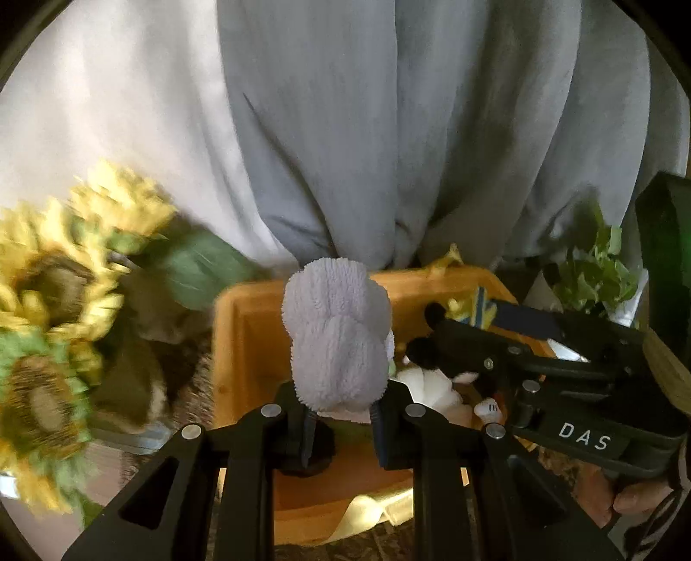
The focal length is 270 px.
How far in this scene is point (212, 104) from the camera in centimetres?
19.0

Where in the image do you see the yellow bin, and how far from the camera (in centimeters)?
(242, 327), 20.4 centimeters

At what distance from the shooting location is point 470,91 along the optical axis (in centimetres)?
18.6

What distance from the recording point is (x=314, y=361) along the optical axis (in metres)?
0.08

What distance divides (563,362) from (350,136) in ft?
0.66

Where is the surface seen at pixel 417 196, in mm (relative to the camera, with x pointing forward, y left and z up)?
(263, -81, 103)

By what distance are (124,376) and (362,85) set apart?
273mm

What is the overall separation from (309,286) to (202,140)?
199 millimetres

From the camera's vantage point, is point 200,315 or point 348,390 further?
point 200,315

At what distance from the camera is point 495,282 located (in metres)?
0.27

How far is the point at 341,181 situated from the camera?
0.22 meters

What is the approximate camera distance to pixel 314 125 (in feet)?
0.59

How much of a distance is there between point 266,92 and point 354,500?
295 mm

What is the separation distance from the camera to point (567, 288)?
22.5 centimetres

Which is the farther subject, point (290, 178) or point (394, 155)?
point (290, 178)

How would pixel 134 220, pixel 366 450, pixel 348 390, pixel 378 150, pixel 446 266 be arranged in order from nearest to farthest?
pixel 348 390, pixel 134 220, pixel 378 150, pixel 366 450, pixel 446 266

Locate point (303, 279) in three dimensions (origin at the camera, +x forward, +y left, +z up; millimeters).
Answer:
(97, 14, 5)

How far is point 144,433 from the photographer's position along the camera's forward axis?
0.18 metres
